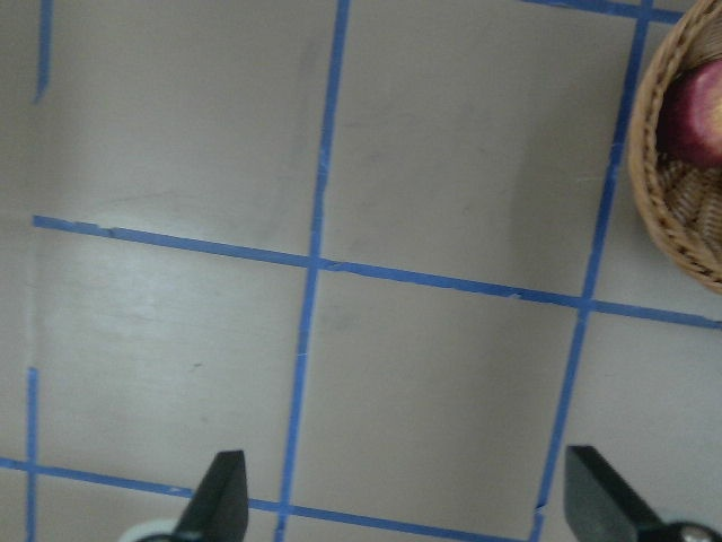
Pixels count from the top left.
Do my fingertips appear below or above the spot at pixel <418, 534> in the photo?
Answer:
above
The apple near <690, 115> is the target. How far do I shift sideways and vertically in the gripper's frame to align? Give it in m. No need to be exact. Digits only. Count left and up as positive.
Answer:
[-0.23, 0.15]
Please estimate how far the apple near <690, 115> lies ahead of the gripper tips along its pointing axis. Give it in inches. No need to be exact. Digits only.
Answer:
10
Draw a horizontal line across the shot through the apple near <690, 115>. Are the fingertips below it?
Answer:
yes
